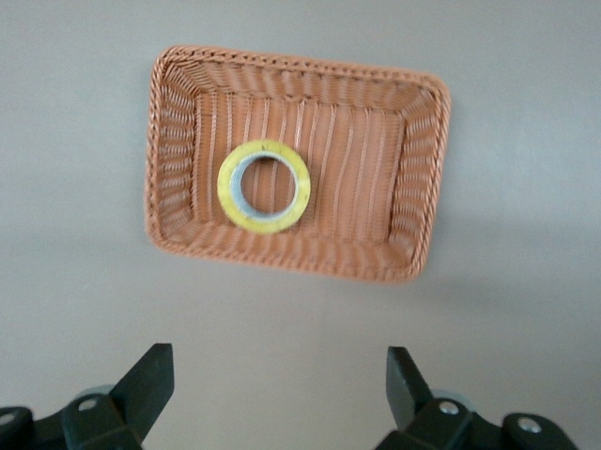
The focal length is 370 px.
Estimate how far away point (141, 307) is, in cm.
52.6
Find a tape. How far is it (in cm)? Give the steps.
Position in the image: (259, 222)
Endpoints: (264, 140), (264, 233)
Size in pixels = 233 - 140 = 93 px
Actual size: about 11.4 cm
Depth = focal length * actual size / size in pixels = 370 * 11.4 / 93 = 45.4 cm
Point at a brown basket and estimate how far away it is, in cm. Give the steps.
Position in the image: (366, 126)
Endpoints: (149, 146), (440, 181)
Size in pixels = sqrt((440 - 149)^2 + (181 - 146)^2) = 293 px
Actual size: about 34.2 cm
Depth = focal length * actual size / size in pixels = 370 * 34.2 / 293 = 43.2 cm
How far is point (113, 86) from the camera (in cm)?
48.0
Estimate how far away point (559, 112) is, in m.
0.460
